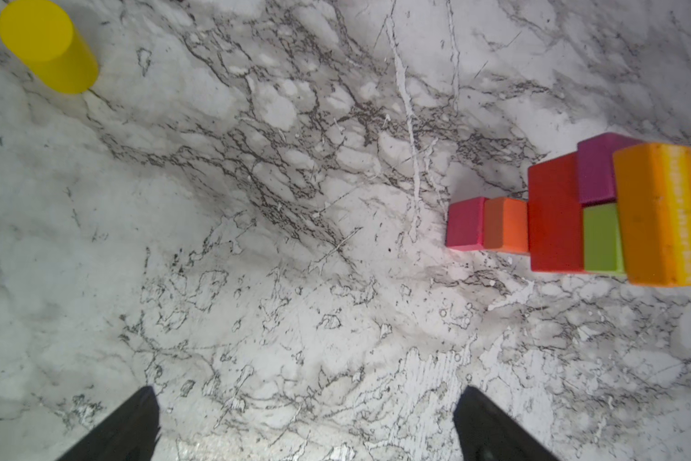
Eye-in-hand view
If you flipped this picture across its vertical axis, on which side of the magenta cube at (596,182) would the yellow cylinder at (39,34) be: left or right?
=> Right
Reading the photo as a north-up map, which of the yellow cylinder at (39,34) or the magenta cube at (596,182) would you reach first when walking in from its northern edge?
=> The yellow cylinder
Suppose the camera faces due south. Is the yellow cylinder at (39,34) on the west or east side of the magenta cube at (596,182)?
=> East
